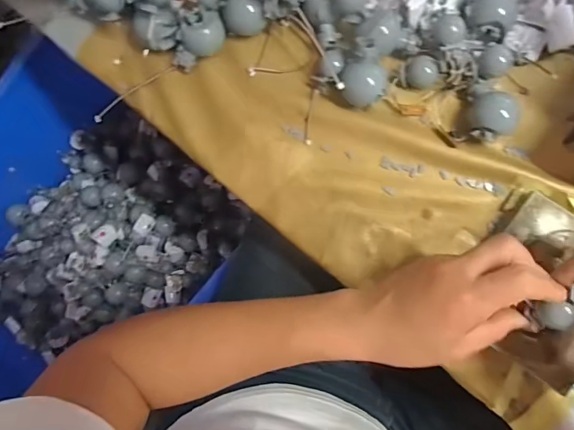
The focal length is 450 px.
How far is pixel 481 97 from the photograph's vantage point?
0.345 metres

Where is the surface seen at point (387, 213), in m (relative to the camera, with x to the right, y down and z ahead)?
(0.084, -0.002, 0.370)

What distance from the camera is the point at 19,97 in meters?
0.646

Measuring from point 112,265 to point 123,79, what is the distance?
0.374m

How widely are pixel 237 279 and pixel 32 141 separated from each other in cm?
46.2

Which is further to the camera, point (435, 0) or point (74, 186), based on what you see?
point (74, 186)

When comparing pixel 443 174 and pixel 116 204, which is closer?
pixel 443 174

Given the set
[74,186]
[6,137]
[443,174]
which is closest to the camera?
[443,174]

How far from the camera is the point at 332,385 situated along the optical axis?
0.444 metres

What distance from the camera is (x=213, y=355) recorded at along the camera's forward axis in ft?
1.058

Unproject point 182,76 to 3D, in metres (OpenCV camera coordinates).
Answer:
(-0.093, -0.123, 0.400)

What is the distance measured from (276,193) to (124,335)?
0.162m

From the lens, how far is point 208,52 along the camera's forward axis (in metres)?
0.390

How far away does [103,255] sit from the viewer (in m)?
0.704

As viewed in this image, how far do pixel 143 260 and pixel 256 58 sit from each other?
45.8 cm

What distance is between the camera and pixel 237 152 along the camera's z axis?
39.0 cm

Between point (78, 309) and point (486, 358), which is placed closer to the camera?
point (486, 358)

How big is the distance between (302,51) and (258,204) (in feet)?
0.460

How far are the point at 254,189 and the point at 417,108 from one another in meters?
0.153

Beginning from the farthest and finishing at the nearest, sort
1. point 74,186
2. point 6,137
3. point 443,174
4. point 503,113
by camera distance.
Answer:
point 74,186
point 6,137
point 443,174
point 503,113

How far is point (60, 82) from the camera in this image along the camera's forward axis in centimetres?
66.7

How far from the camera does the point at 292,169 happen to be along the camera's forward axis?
383mm

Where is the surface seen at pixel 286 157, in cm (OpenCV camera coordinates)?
(0.0, -5.0, 38.3)
